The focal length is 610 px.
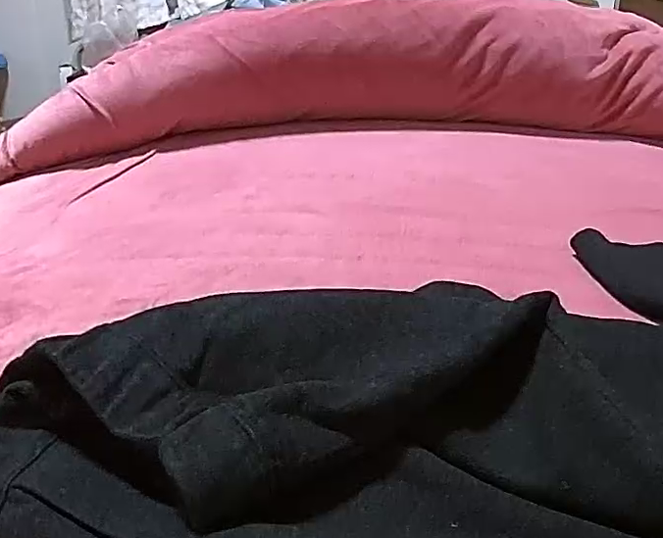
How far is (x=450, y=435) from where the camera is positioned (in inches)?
12.86

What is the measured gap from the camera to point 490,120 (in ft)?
3.04

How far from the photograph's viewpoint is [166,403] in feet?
1.06

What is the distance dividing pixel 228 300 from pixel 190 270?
18.8 centimetres

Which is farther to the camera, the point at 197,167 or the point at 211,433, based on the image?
the point at 197,167

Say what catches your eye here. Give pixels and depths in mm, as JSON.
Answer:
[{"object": "sleeve cuff", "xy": [223, 464], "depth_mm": 279}, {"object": "large black knit garment", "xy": [458, 439], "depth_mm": 325}, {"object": "rolled pink-red duvet", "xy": [429, 57], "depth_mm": 867}]

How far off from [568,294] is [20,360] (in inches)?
17.10

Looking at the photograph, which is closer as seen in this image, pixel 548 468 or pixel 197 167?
pixel 548 468

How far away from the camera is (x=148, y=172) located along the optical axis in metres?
0.81

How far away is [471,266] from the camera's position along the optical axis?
1.789 ft

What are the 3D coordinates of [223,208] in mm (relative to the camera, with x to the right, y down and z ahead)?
(-120, -72, 675)

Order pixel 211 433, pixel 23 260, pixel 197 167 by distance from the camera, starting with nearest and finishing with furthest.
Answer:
pixel 211 433 < pixel 23 260 < pixel 197 167

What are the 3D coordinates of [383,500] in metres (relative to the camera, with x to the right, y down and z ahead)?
(0.027, 0.121, 0.301)

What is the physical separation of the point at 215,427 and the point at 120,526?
7.3 cm

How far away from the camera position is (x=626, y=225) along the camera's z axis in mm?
639

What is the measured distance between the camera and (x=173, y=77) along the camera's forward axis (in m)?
0.86

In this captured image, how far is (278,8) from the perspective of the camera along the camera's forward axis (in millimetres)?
899

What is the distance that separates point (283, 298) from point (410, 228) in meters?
0.27
